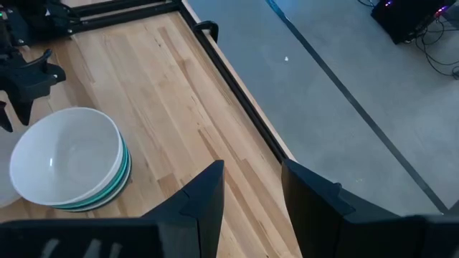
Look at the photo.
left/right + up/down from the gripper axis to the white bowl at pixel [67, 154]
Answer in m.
0.283 metres to the left, then 0.116 metres down.
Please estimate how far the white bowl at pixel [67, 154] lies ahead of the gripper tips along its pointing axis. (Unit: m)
Approx. 0.246 metres.
